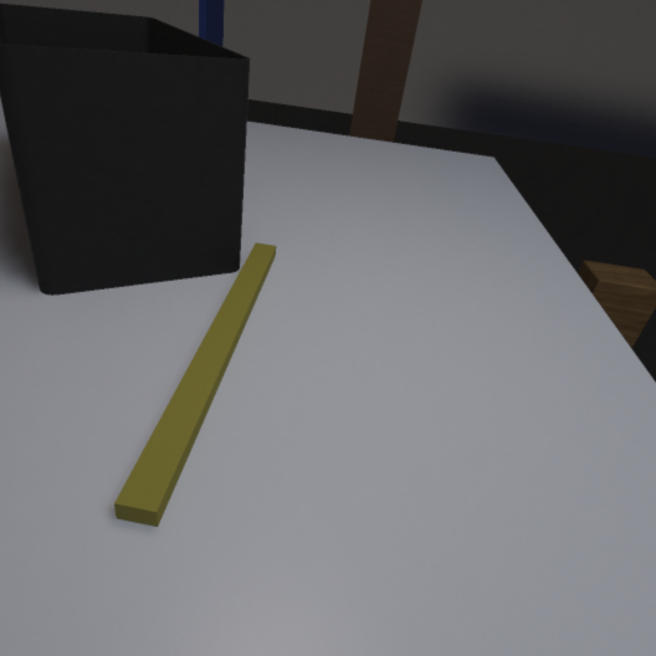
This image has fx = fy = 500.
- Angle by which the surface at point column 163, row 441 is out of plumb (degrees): 90°
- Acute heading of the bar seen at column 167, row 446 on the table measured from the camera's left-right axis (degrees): 84°
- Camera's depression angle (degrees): 33°
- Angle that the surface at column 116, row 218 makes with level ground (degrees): 90°
